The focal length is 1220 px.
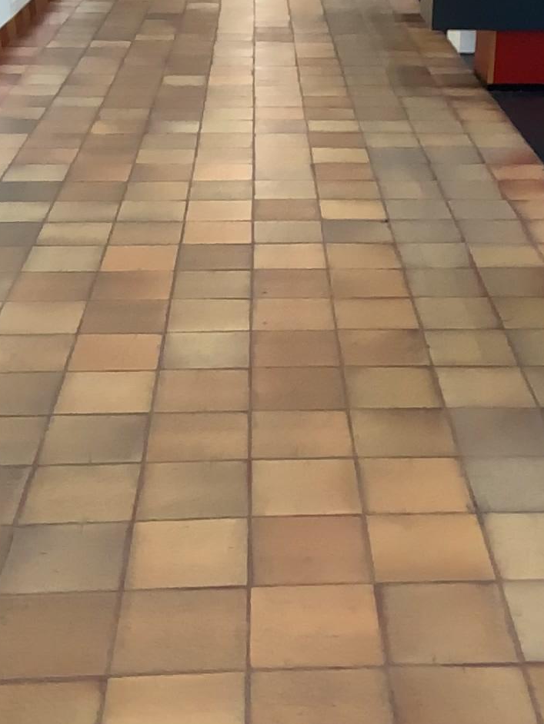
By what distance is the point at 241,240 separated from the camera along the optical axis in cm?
424

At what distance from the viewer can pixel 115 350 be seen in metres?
3.49

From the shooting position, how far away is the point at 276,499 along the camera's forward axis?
9.16 ft

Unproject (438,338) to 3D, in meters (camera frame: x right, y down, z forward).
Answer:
(0.49, -0.07, 3.55)

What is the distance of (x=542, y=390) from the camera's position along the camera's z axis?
3.26 meters

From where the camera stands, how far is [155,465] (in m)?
2.93

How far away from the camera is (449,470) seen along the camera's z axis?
2.89 meters

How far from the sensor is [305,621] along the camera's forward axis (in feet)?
7.87

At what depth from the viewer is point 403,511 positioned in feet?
9.00

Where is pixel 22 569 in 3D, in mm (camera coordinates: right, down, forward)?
(-505, 419, 2558)

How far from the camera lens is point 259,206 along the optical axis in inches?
178
